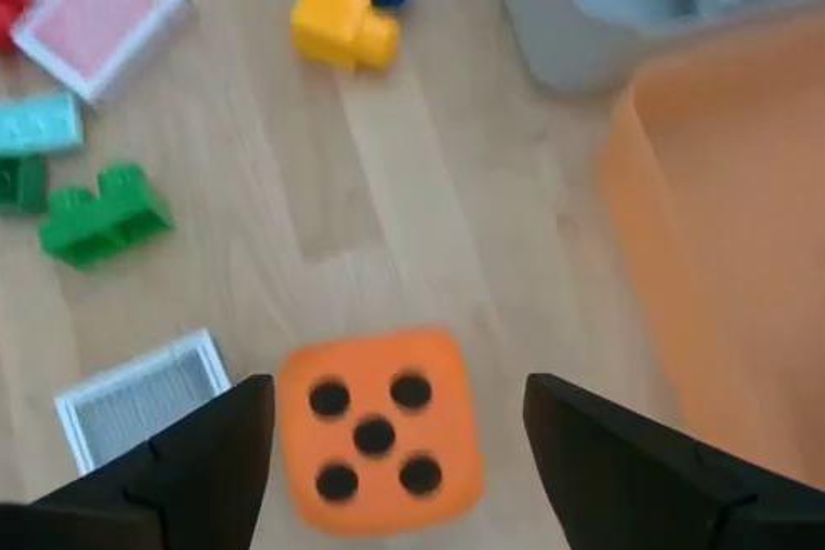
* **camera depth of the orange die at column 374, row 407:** 21 cm
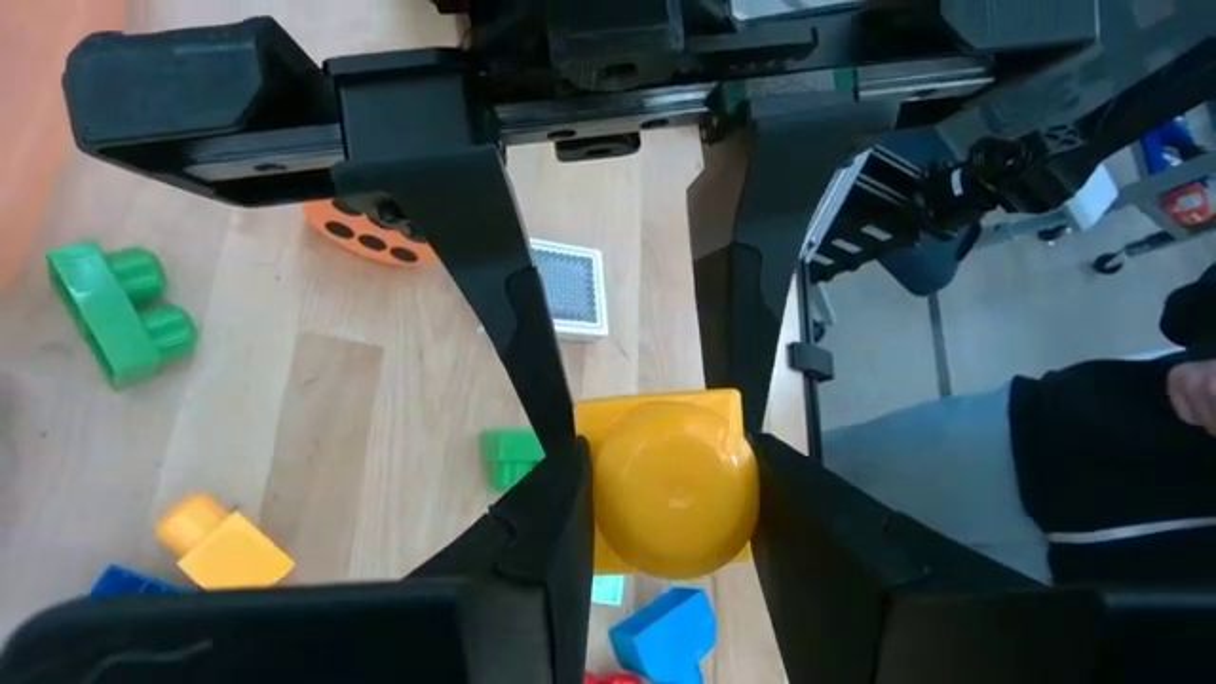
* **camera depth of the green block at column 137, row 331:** 28 cm
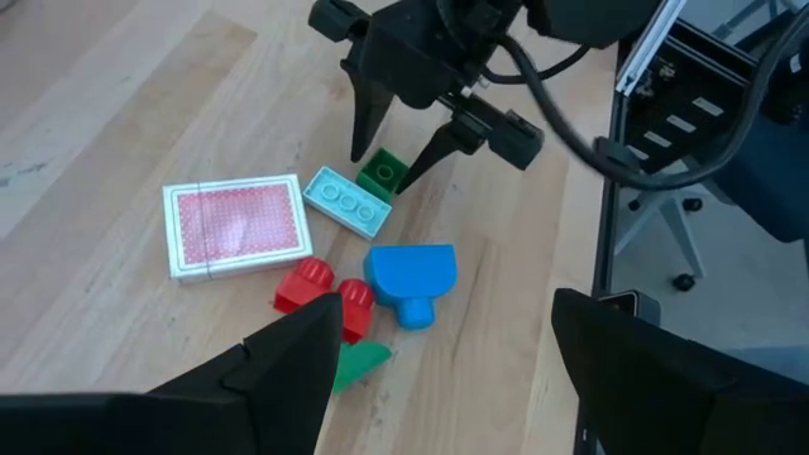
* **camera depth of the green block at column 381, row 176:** 33 cm
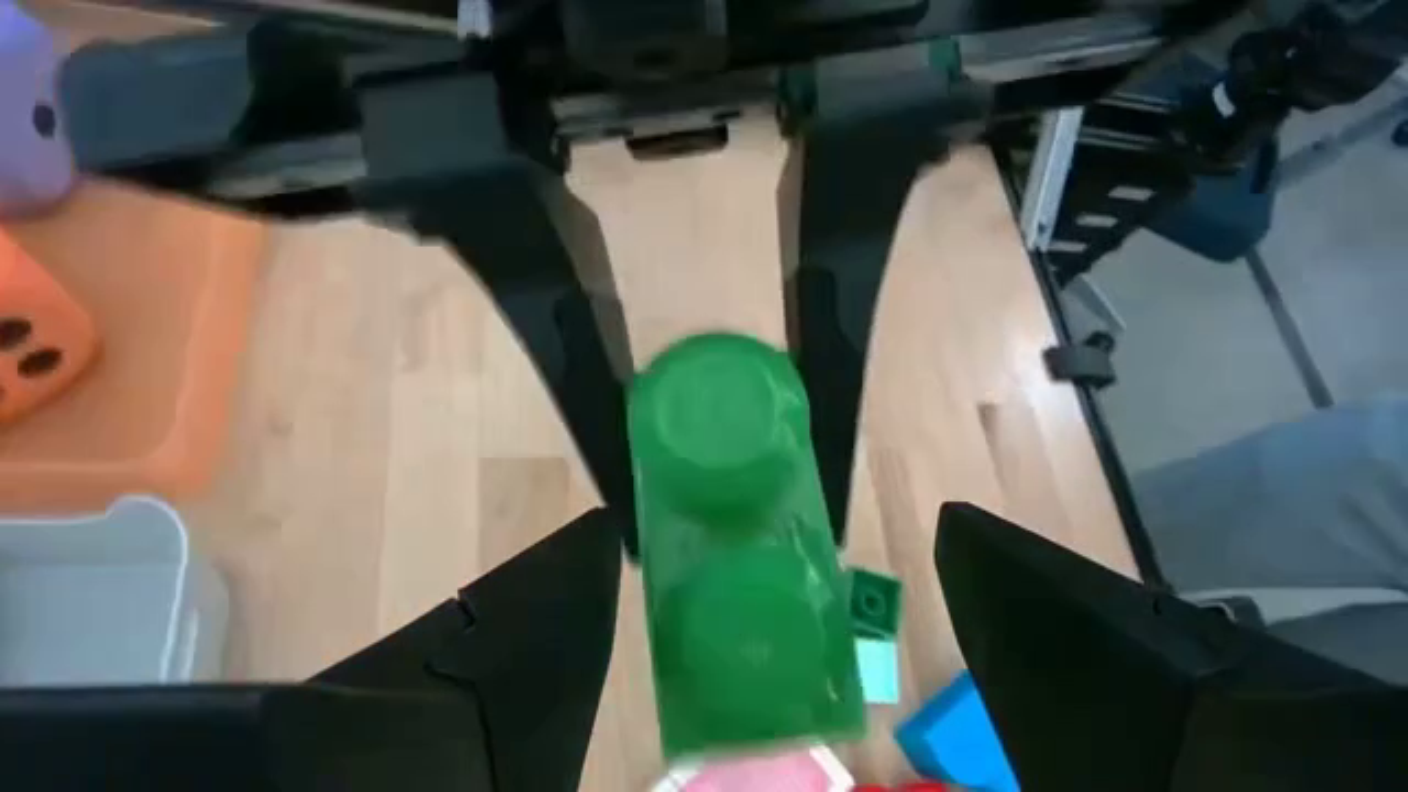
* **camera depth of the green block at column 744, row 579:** 9 cm
